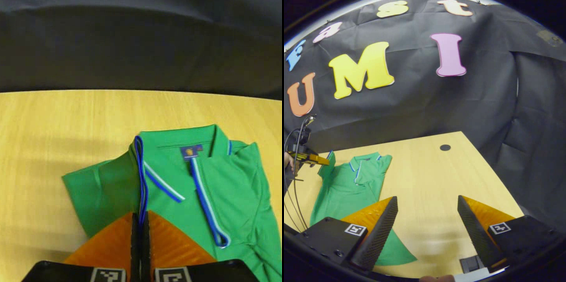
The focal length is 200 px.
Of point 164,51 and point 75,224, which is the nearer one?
point 75,224

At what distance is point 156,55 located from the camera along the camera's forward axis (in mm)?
290

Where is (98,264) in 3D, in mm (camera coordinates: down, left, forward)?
(67, 20, 76)

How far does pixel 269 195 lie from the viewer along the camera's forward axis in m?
0.256

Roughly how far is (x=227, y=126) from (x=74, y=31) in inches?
12.26

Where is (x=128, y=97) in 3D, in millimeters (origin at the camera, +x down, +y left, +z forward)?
(-86, 22, 334)

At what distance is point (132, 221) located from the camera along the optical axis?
129mm

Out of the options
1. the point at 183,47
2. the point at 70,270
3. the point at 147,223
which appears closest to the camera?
the point at 70,270

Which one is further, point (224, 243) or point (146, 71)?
point (146, 71)

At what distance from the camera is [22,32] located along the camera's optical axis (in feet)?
0.665

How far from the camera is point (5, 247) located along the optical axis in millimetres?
154

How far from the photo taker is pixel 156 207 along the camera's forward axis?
219 mm

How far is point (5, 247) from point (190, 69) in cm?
41.3

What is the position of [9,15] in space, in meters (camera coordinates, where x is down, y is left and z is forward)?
(-0.189, 0.179, 0.169)

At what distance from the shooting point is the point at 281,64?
0.329 metres

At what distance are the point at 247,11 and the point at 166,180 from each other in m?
0.319

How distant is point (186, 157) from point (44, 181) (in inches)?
7.48

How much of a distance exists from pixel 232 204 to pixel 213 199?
3.0 centimetres

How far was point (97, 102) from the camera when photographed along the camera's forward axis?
1.026 ft

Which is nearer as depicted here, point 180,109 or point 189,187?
point 189,187

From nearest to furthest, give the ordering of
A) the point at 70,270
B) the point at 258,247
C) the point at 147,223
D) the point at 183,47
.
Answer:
1. the point at 70,270
2. the point at 147,223
3. the point at 258,247
4. the point at 183,47

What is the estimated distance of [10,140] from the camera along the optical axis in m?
0.239

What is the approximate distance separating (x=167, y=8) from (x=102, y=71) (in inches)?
6.11
